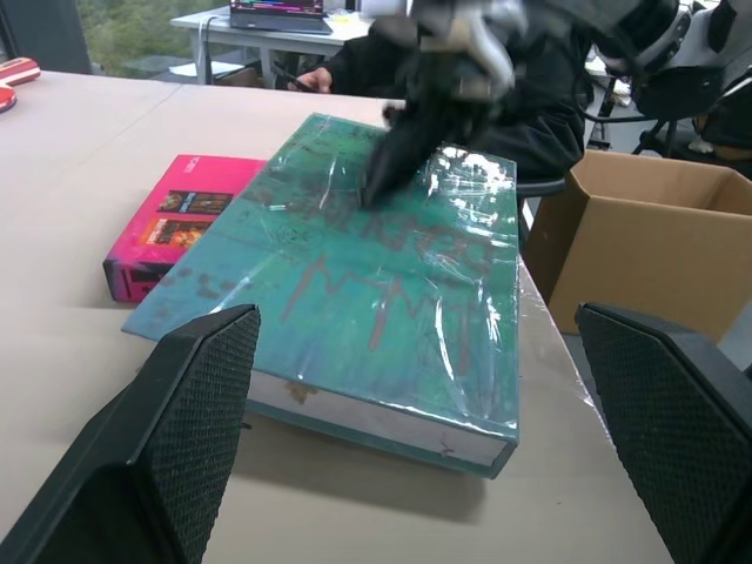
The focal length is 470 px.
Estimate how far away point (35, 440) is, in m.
0.188
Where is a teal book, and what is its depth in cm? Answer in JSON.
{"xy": [388, 347], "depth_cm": 19.6}
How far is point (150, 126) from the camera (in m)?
0.500
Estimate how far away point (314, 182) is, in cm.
29.4
